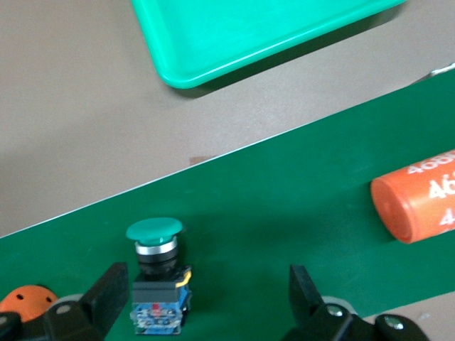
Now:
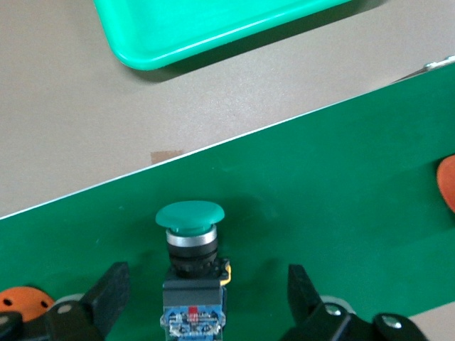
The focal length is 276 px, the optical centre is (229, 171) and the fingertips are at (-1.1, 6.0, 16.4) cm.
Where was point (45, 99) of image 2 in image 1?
[104, 116]
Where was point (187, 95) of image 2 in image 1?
[219, 108]
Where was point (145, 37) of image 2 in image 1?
[184, 61]
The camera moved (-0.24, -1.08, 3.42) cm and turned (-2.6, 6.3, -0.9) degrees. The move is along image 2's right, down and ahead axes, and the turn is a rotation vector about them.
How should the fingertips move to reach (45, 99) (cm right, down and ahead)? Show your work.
Match in image 1: (104, 116)
Lens distortion: small
With the camera's turn undone = (104, 116) rotated by (2.6, -6.3, 0.9) degrees = (65, 97)
Parallax in x = 65 - 45 = 20 px
Pixels from centre = 65 - 229 = -164 px
Depth = (focal length * move right - pixels from centre * move ahead) / parallax = (276 * (-0.24) - (-164) * 3.42) / 20 = (-66.24 - (-560.88)) / 20 = 494.64 / 20 = 24.7 cm
Right of the camera ~ -16.6 cm
Down from the camera ~ -6.6 cm
From the fingertips = (right, down, depth) - fingertips = (-16.6, -6.6, 24.7) - (-1.1, 6.0, 16.4) = (-15.5, -12.6, 8.3) cm
Between the fingers? no
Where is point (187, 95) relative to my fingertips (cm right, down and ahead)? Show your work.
Match in image 1: (219, 108)
Lens distortion: small
With the camera's turn undone = (219, 108) rotated by (2.6, -6.3, 0.9) degrees = (189, 94)
Parallax in x = 189 - 187 = 2 px, too small to triangulate
Depth ~ 24.0 cm
Right of the camera = (x - centre x) * depth / focal length = (187 - 229) * 24.0 / 276 = -3.7 cm
Down from the camera = (y - centre y) * depth / focal length = (95 - 171) * 24.0 / 276 = -6.6 cm
From the fingertips = (right, down, depth) - fingertips = (-3.7, -6.6, 24.0) - (-1.1, 6.0, 16.4) = (-2.6, -12.6, 7.6) cm
Between the fingers? no
